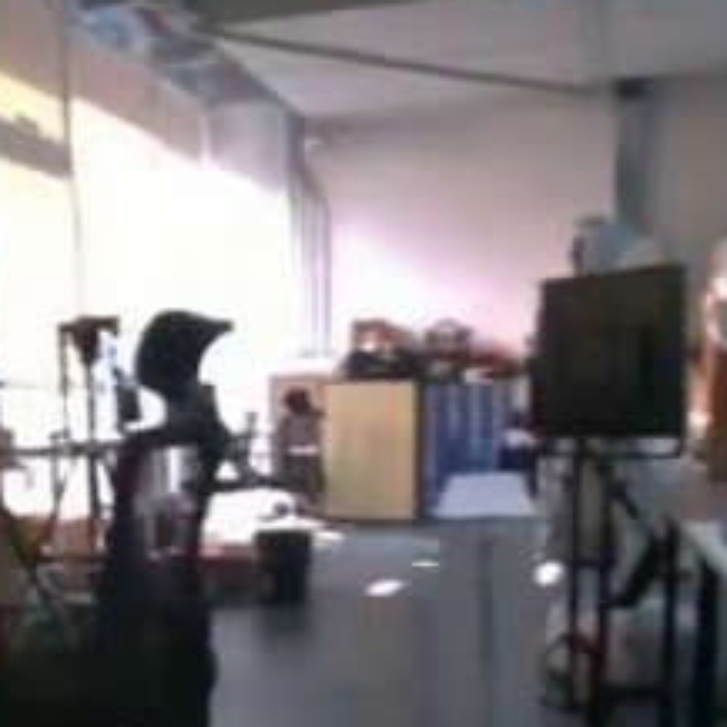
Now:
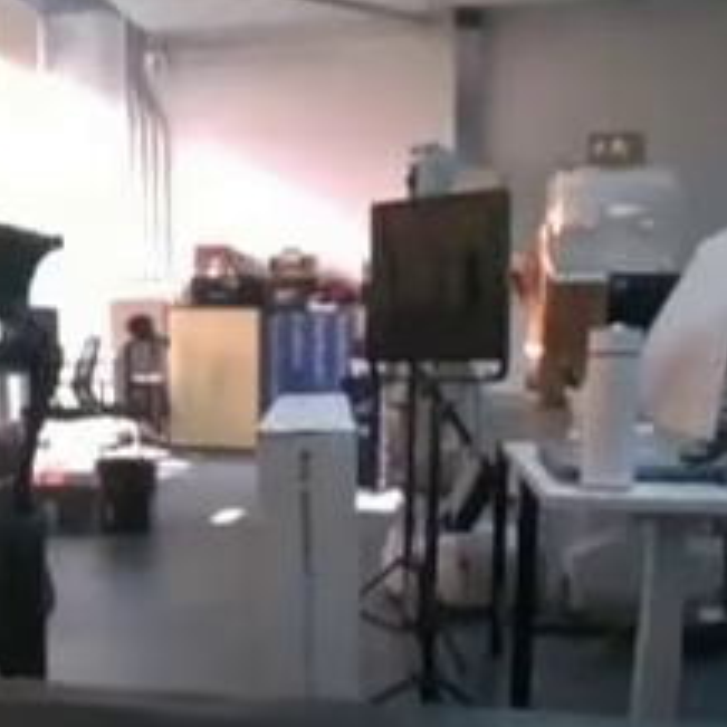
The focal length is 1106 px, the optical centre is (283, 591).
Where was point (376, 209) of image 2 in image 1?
[544, 286]
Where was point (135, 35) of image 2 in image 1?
[296, 121]
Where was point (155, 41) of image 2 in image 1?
[315, 127]
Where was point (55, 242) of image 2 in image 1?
[225, 326]
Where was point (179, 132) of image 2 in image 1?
[338, 212]
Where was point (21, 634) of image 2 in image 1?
[186, 711]
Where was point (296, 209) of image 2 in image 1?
[453, 282]
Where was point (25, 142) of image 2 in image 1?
[190, 227]
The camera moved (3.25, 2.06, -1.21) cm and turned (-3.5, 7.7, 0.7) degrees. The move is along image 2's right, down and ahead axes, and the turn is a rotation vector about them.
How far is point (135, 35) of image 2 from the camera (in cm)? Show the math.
In image 1: (296, 121)
Lens distortion: small
With the camera's turn undone = (296, 121) rotated by (3.5, -7.7, -0.7) degrees = (138, 36)
Disparity in x = 138 − 135 = 3 px, too small to triangulate
Depth ≈ 720.6 cm
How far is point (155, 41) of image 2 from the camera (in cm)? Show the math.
In image 1: (315, 127)
Lens distortion: small
With the camera's turn undone = (315, 127) rotated by (3.5, -7.7, -0.7) degrees = (158, 43)
Disparity in x = 158 − 155 = 3 px, too small to triangulate
Depth ≈ 721.8 cm
